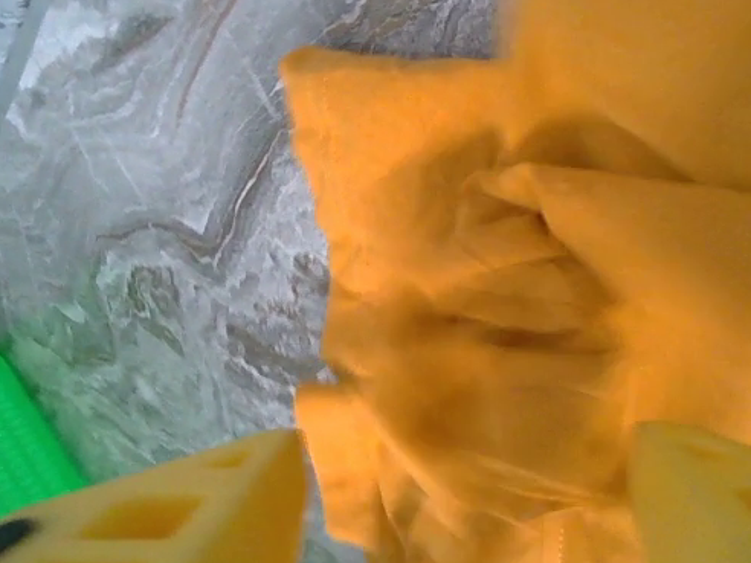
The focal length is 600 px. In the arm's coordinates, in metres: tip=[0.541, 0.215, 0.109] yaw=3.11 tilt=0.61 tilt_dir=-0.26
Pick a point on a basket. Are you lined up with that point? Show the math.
Basket: at (3, 450)
Where the gripper would land if lowered straight down: (603, 318)
Gap right in the picture ≈ -0.394 m
Gap up in the picture ≈ -0.193 m
Picture right, in the arm's axes = (cos(yaw), sin(yaw)) = (cos(3.11), sin(3.11)) = (-1.000, 0.032)
Picture up, in the arm's axes = (-sin(yaw), cos(yaw)) = (-0.032, -1.000)
Move = gap right × picture right + gap up × picture up = -0.394 × (-1.000, 0.032) + (-0.193) × (-0.032, -1.000) = (0.400, 0.180) m
Target = tip + move = (0.541, 0.215) + (0.400, 0.180) = (0.941, 0.395) m
Length of the move = √(0.400² + 0.180²) = 0.439 m
Lined up (within 0.02 m)? 0.439 ≥ 0.02, so no
